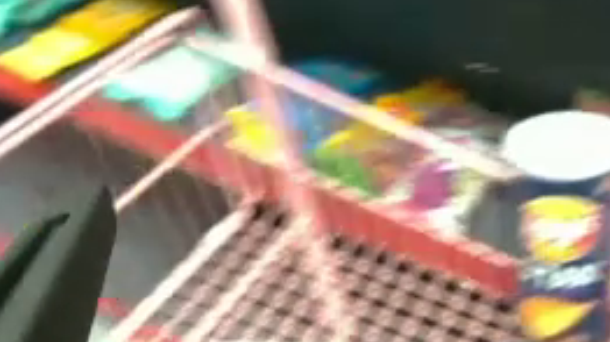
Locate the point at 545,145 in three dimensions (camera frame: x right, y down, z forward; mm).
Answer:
(145, -15, 447)

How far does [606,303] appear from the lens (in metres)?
0.479

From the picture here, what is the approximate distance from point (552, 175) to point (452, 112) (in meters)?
0.567

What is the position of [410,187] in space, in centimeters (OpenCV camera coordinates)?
(12.1, 2.0, 84.6)

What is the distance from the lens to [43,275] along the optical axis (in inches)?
4.15

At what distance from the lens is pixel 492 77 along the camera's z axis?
3.296 ft

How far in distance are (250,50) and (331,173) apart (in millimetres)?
241

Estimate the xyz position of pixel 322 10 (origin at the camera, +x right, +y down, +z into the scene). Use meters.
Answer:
(0.029, -0.225, 1.105)

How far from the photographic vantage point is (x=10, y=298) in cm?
10.2

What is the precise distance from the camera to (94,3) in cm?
126.3

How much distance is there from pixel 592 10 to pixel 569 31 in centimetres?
3.9

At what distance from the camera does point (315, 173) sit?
2.885ft

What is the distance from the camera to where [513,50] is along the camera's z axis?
0.967m

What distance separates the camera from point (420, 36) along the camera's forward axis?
1.035 m

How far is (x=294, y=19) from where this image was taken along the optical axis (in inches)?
44.97
